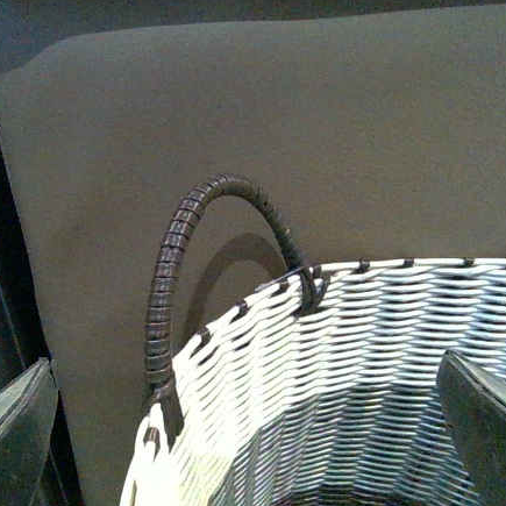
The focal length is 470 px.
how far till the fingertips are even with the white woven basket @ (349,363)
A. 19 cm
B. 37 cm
A
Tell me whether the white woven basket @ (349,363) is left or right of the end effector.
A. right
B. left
A
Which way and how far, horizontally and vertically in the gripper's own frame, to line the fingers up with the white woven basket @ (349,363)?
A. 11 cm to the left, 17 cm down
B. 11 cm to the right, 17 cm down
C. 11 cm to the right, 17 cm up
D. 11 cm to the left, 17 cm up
B
